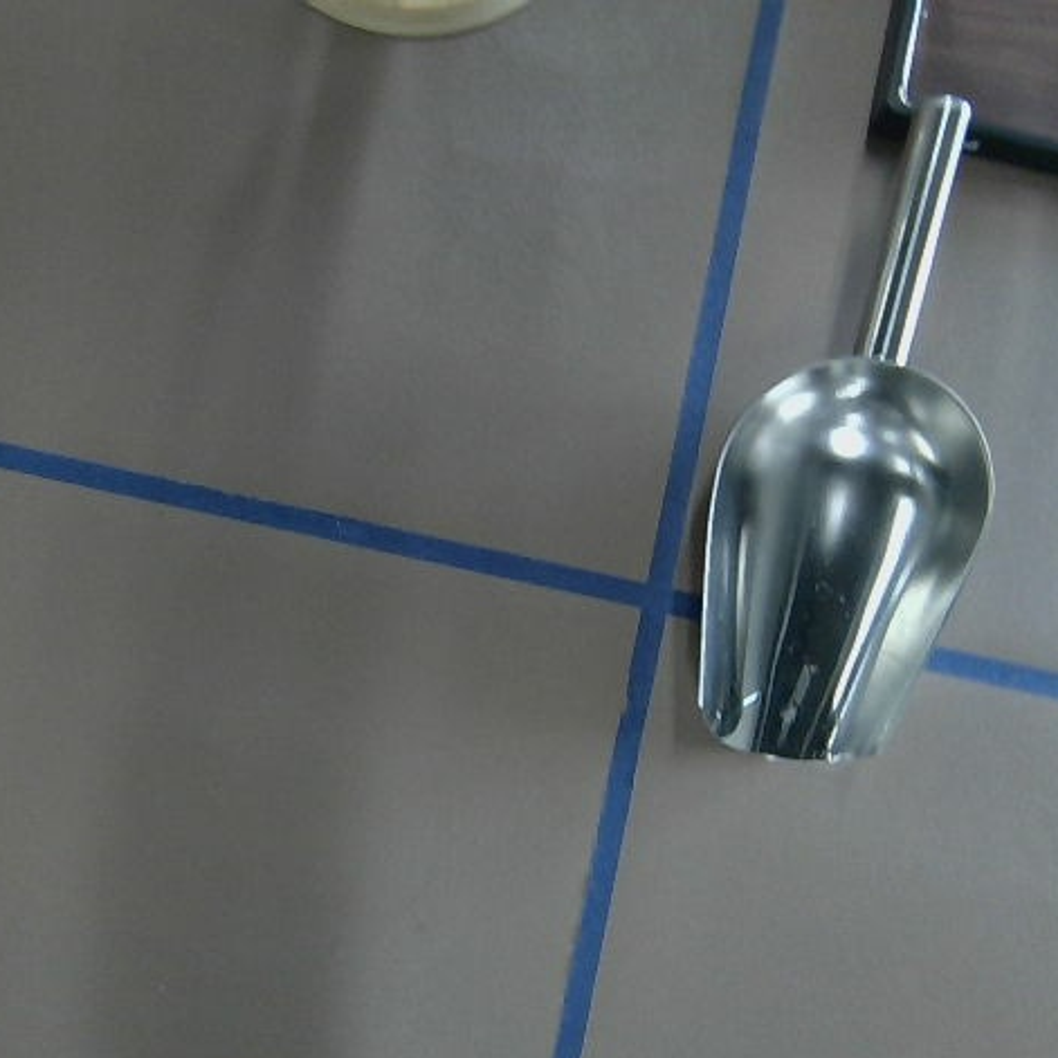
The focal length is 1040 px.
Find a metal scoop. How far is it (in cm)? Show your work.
Position in the image: (854, 472)
Edge pixels: (766, 395), (991, 474)
Size in pixels = √((991 - 766)² + (474 - 395)²) = 238 px
Actual size ≈ 8.2 cm
Distance from the camera = focal length × actual size / size in pixels = 1040 × 8.2 / 238 = 35.8 cm
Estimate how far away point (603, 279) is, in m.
0.414
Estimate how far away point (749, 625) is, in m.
0.378
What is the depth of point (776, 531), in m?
0.374
